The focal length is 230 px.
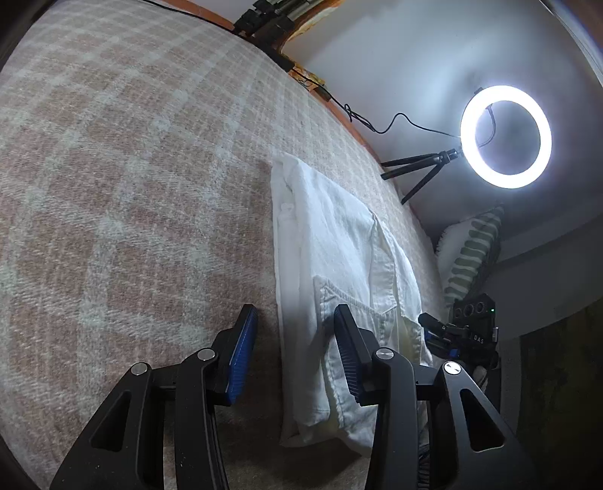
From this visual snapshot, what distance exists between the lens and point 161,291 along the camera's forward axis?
0.093m

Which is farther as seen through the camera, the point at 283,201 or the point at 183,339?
the point at 283,201

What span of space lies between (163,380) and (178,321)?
1.47 inches

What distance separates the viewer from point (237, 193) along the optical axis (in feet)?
0.481

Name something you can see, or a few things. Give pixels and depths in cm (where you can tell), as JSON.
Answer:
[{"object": "folded white garment", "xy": [339, 264]}, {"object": "lit ring light", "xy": [505, 136]}, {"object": "wide checked blanket", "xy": [132, 189], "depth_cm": 9.2}, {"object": "striped cushion", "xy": [471, 256], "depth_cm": 76.4}]

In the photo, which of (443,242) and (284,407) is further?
(443,242)

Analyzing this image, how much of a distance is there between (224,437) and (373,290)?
0.488 feet

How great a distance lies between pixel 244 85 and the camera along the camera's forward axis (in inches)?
7.68

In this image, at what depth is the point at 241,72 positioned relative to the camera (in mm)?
199

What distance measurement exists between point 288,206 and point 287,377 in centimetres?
11.3

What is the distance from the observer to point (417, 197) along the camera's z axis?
71.3cm

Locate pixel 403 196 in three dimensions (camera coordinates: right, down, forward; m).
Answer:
(0.306, -0.154, 0.610)

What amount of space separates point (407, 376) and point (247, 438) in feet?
0.309

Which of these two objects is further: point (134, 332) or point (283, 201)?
point (283, 201)

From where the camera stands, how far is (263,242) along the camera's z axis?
0.150 meters

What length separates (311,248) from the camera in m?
0.140

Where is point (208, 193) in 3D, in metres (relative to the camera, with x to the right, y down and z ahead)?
(-0.053, -0.034, 0.128)

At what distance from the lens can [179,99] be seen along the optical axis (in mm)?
131
